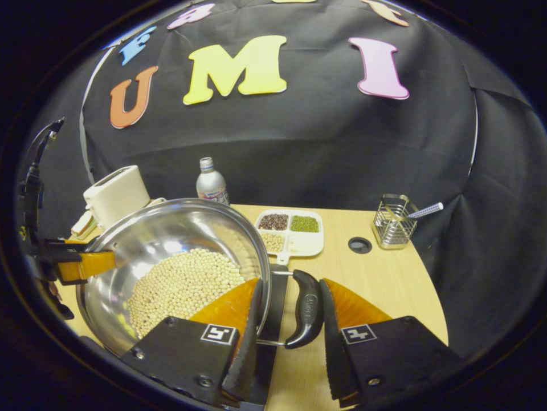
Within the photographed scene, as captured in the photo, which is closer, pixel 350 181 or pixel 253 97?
pixel 253 97

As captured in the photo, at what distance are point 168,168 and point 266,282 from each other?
0.688 metres

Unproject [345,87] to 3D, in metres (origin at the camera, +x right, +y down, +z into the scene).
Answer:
(0.199, -0.398, 0.399)

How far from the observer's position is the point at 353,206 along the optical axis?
602mm

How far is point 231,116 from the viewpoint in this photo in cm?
51.4

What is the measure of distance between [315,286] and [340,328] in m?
0.055

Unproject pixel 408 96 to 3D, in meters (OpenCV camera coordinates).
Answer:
(0.400, -0.387, 0.339)

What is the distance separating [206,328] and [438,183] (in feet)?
2.474

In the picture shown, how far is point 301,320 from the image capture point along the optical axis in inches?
3.77

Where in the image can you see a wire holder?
(394, 228)

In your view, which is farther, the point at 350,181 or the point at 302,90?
the point at 350,181

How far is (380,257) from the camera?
1.017 ft

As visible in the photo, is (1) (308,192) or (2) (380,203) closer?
(2) (380,203)

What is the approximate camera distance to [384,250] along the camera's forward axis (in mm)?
326

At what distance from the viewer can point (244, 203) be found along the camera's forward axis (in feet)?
2.202

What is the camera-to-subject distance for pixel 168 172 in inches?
25.37

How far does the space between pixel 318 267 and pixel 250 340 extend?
273mm

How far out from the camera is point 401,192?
1.720 feet
